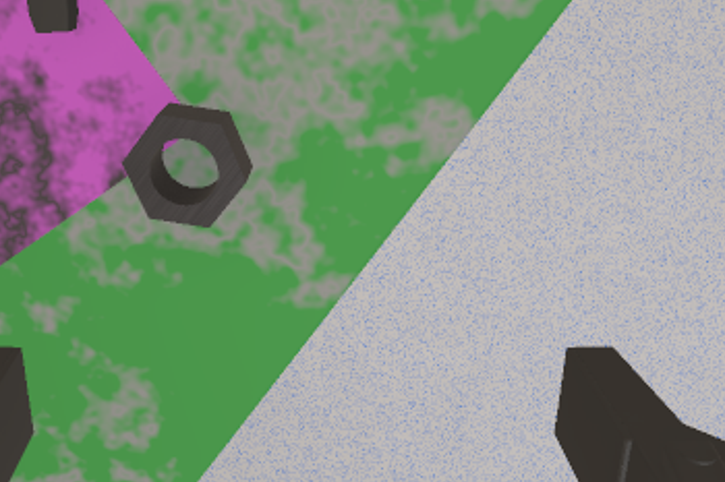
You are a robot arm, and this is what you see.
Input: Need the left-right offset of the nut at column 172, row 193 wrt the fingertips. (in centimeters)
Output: 4.4 centimeters to the left
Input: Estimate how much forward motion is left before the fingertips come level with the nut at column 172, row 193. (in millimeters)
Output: 147 millimeters
